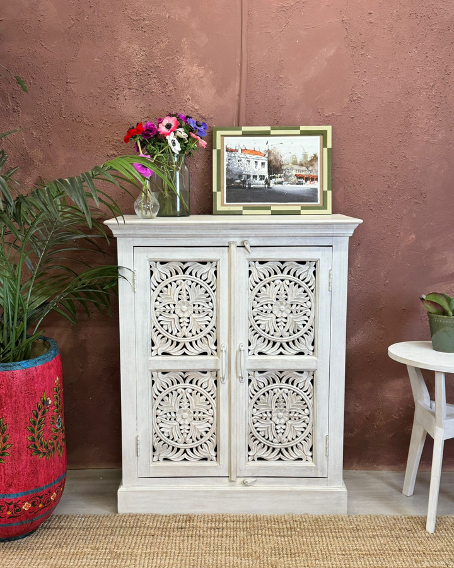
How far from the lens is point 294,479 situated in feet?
7.55

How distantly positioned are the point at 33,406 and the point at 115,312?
2.27ft

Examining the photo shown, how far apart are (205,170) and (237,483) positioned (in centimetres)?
141

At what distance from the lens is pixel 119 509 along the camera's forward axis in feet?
7.53

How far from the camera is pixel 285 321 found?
2.24 metres

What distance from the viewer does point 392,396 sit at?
267cm

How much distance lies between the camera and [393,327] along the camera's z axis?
2621 millimetres

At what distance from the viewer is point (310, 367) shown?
7.40 feet

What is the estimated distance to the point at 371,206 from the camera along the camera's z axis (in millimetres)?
2547

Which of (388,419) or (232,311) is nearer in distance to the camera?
(232,311)

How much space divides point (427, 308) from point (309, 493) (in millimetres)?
930

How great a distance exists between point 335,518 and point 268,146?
165 centimetres

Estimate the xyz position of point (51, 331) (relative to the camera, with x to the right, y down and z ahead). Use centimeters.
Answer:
(-85, 23, 262)

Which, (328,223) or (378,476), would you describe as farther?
(378,476)

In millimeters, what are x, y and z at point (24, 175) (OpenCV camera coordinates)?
(-946, -509, 2523)

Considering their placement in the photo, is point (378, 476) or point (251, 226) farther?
point (378, 476)

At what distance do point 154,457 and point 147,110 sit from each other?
1.55m

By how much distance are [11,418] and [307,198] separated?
5.07 feet

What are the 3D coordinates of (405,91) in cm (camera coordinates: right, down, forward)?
(82, -89, 248)

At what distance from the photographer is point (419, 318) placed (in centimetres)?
262

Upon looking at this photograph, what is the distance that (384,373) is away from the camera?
8.71 ft
